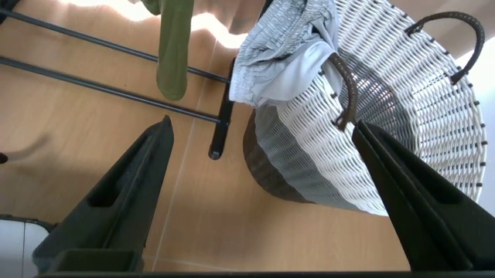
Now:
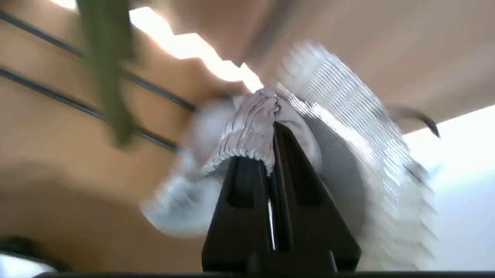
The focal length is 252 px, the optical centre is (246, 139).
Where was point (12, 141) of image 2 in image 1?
[51, 122]
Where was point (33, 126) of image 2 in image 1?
[66, 106]
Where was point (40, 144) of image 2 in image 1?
[76, 121]
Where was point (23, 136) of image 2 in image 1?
[59, 116]
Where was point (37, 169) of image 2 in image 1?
[78, 145]
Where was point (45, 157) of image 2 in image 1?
[83, 133]
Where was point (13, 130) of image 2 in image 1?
[49, 112]
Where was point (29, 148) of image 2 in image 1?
[67, 127]
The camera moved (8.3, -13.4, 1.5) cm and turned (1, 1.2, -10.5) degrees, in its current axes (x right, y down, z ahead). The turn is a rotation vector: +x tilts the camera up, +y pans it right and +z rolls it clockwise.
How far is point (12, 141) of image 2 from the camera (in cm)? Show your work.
Match in image 1: (51, 122)
Lens distortion: too large to triangulate
Estimated depth ≈ 63.0 cm
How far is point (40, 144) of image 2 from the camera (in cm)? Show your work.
Match in image 1: (76, 121)
Lens distortion: small
With the camera's turn undone = (76, 121) rotated by (-1, -1.2, 10.5) degrees = (74, 94)
Disparity in y = 94 - 144 = -50 px
Pixels from centre = 94 - 139 = -45 px
Depth = (focal length × move down - pixels from centre × move ahead) / disparity = (252 × (-13.4) - (-45) × 1.5) / (-50) = (-3376.8 - (-67.5)) / (-50) = -3309.3 / (-50) = 66.2 cm
